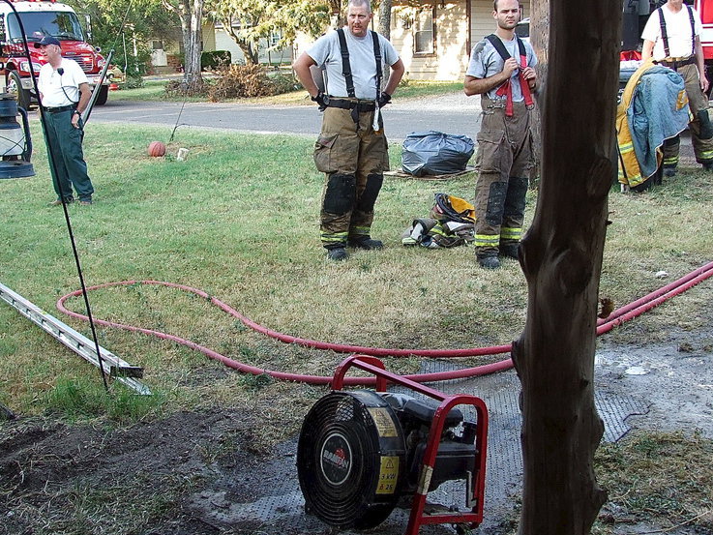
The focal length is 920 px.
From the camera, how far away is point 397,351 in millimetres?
5108

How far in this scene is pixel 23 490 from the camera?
3.80 meters

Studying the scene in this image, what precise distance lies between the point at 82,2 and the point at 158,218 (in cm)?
3565

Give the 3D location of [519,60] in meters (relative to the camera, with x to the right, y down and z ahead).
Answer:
(1.22, -1.54, 6.80)

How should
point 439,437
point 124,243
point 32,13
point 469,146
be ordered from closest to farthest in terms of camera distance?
point 439,437 < point 124,243 < point 469,146 < point 32,13

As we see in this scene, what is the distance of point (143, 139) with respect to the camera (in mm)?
17193

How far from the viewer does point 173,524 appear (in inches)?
138

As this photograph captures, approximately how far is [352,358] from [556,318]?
1.55 meters

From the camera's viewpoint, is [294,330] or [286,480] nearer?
[286,480]

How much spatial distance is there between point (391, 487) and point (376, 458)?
0.13m

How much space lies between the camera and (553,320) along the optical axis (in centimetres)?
205

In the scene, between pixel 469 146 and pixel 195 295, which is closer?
pixel 195 295

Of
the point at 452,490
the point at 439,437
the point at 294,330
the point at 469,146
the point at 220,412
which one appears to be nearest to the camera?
the point at 439,437

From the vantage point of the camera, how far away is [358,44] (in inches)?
276

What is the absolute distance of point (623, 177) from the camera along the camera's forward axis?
9557 mm

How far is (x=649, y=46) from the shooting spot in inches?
389

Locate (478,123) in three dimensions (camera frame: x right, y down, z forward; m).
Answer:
(2.36, -2.79, 17.73)

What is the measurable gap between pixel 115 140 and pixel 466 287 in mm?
12090

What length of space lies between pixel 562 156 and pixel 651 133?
7.76 metres

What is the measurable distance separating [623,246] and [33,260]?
498cm

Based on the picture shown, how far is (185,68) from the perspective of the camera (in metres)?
33.8

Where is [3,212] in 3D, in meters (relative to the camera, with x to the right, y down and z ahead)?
(-3.98, -0.62, 10.44)

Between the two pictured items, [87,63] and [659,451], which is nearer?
[659,451]
